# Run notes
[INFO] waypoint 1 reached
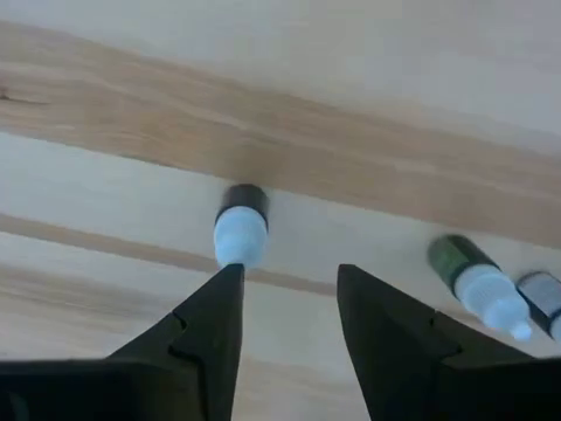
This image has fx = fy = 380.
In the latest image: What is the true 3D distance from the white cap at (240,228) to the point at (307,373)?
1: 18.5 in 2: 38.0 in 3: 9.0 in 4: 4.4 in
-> 4
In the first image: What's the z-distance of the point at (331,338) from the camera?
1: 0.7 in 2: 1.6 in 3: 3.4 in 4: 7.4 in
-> 4
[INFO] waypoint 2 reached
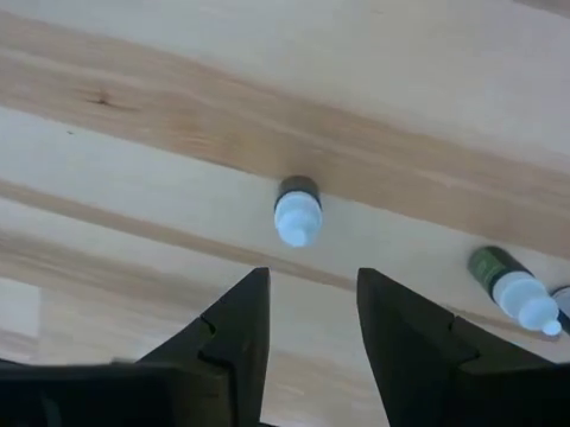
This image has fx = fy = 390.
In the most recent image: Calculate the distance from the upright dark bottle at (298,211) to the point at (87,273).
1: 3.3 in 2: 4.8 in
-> 2
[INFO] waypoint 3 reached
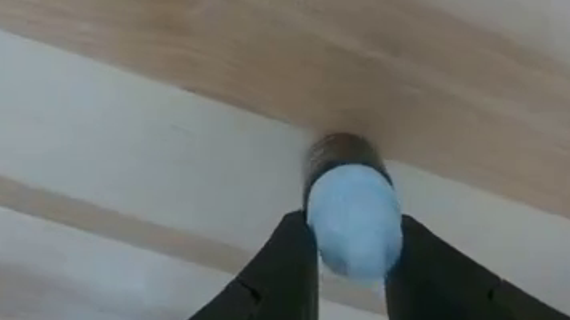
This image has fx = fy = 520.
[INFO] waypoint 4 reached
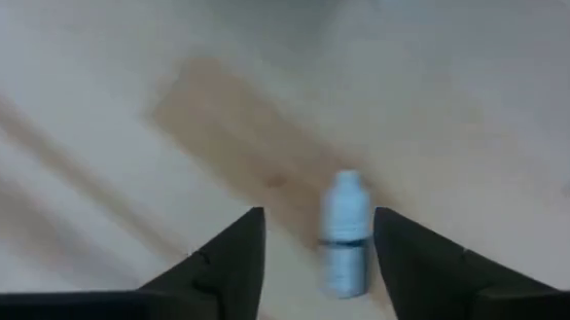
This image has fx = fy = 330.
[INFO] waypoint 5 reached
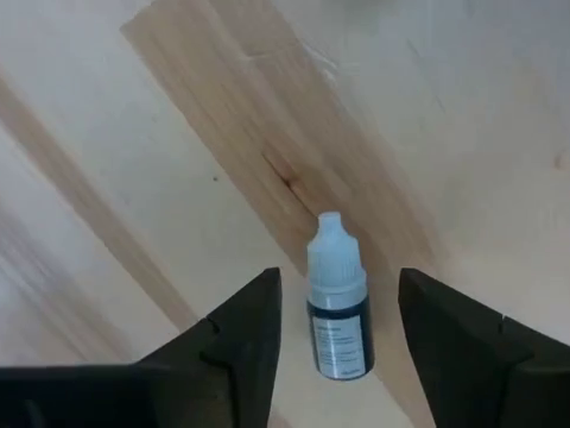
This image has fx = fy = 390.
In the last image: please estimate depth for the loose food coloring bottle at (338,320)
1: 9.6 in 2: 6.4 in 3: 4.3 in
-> 3
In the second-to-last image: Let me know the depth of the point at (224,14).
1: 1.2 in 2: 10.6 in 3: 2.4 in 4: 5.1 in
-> 4
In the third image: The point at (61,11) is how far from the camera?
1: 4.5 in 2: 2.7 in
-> 1
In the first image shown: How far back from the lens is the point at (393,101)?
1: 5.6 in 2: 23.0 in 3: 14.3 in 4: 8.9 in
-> 1
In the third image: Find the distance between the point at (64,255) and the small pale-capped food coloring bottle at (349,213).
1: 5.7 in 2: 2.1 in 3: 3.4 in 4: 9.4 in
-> 3
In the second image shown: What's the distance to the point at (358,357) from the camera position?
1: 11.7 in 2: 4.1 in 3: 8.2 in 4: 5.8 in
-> 3
